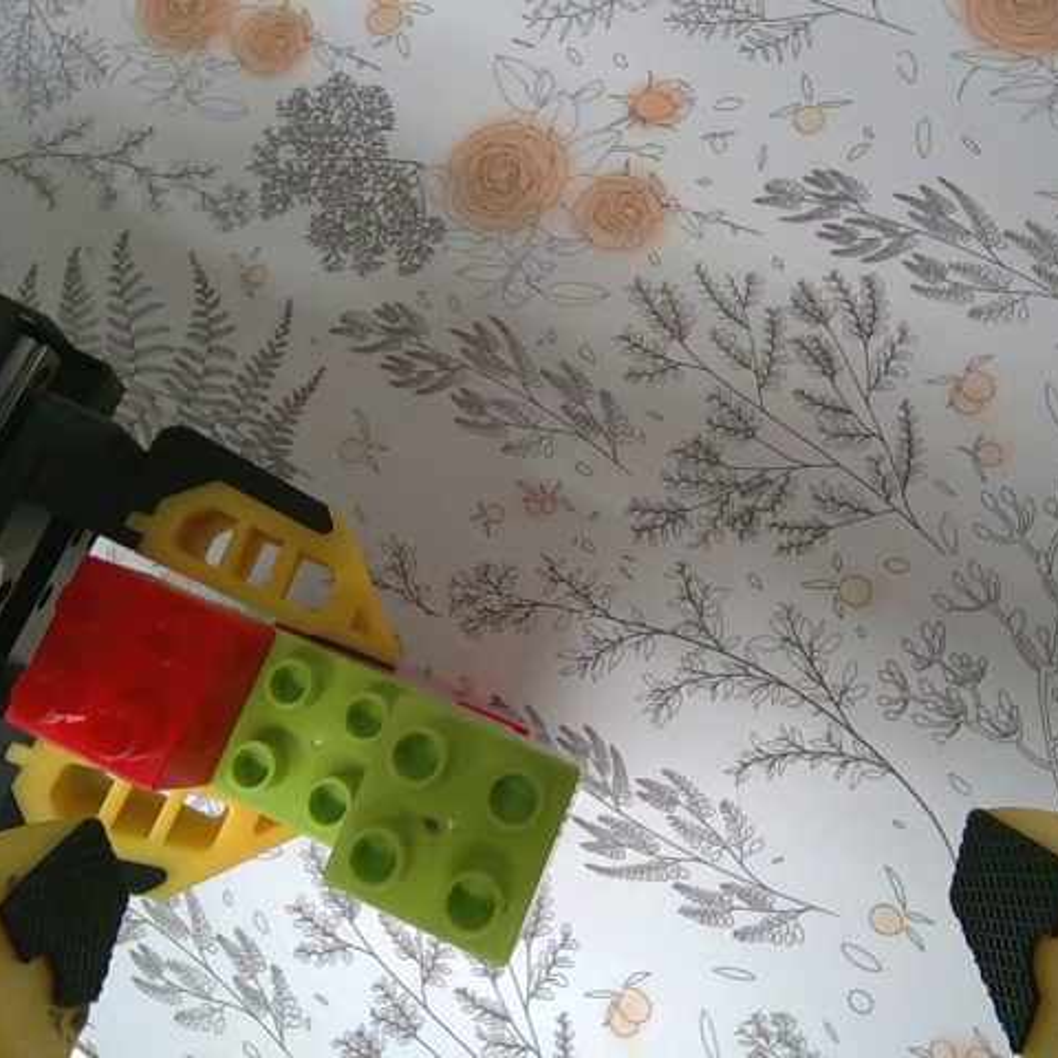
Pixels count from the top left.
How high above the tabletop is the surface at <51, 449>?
0.127m
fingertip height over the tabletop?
0.163m
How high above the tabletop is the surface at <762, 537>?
0.000m
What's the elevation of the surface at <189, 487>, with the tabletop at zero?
0.112m
